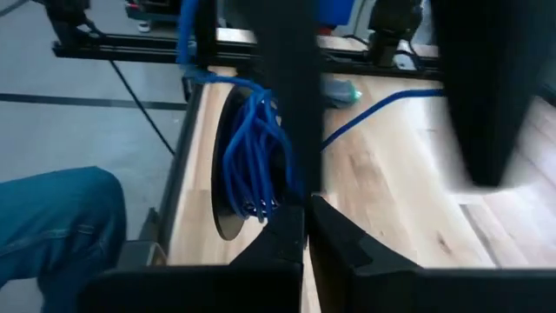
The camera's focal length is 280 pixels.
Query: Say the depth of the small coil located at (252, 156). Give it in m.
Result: 0.111 m or so.
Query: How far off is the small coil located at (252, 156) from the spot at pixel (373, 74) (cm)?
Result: Around 55.6 cm.
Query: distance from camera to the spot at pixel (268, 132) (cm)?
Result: Approximately 11.3 cm.
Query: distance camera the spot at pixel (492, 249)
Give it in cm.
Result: About 33.2 cm from the camera.
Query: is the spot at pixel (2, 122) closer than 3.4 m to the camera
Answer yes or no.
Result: yes
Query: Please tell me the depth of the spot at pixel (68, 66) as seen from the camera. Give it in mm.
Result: 1855 mm or so.
